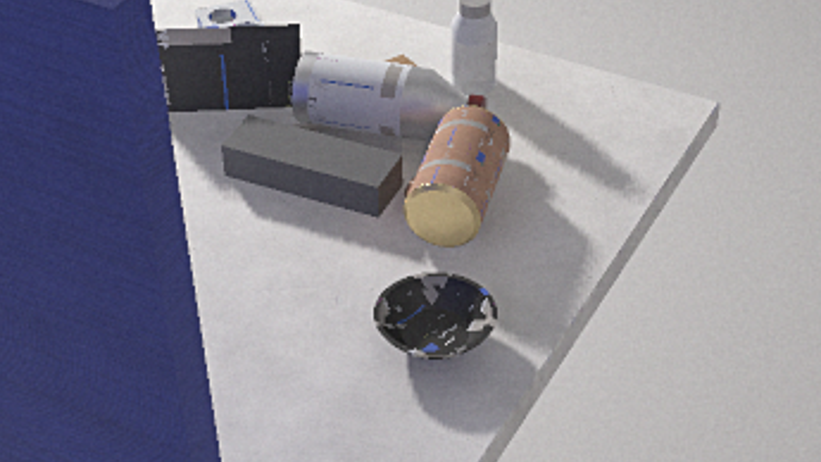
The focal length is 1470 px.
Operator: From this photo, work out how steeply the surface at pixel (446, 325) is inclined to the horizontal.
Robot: 1 deg
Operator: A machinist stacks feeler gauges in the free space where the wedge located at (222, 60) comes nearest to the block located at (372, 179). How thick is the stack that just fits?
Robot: 5.7 cm
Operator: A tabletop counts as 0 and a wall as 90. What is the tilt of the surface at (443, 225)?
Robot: 90 deg
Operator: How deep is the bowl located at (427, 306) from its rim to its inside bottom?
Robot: 2.0 cm
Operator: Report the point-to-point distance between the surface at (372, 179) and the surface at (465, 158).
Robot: 8.6 cm
